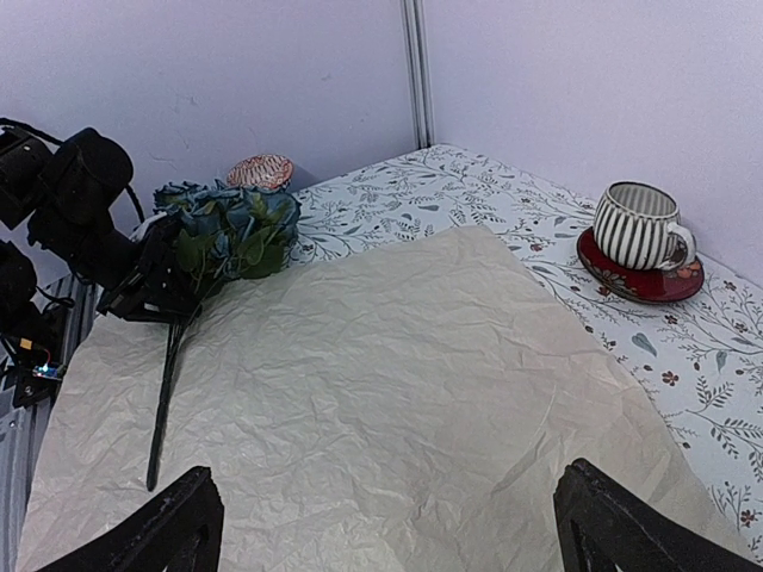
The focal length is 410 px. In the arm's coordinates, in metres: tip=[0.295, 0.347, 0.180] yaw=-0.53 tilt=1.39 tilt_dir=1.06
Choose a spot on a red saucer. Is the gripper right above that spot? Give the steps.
Red saucer: at (647, 286)
Where the gripper would land: below the image
Gap right in the image ≈ 0.263 m
Gap up in the image ≈ 0.251 m
Image right, in the arm's axes = (cos(yaw), sin(yaw)) = (cos(-0.53), sin(-0.53)) = (0.863, -0.506)
Image up, in the arm's axes = (-sin(yaw), cos(yaw)) = (0.506, 0.863)
Move = gap right × image right + gap up × image up = 0.263 × (0.863, -0.506) + 0.251 × (0.506, 0.863) = (0.354, 0.084) m
Target = tip + move = (0.295, 0.347) + (0.354, 0.084) = (0.649, 0.431) m
Distance to move = √(0.354² + 0.084²) = 0.364 m
Lined up (within 0.02 m)? 0.364 ≥ 0.02, so no
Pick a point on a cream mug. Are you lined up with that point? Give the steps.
Cream mug: at (639, 231)
Where the gripper would land: below the image
Gap right in the image ≈ 0.248 m
Gap up in the image ≈ 0.268 m
Image right, in the arm's axes = (cos(yaw), sin(yaw)) = (cos(-0.53), sin(-0.53)) = (0.863, -0.506)
Image up, in the arm's axes = (-sin(yaw), cos(yaw)) = (0.506, 0.863)
Move = gap right × image right + gap up × image up = 0.248 × (0.863, -0.506) + 0.268 × (0.506, 0.863) = (0.350, 0.106) m
Target = tip + move = (0.295, 0.347) + (0.350, 0.106) = (0.645, 0.453) m
Distance to move = √(0.350² + 0.106²) = 0.366 m
Lined up (within 0.02 m)? 0.366 ≥ 0.02, so no
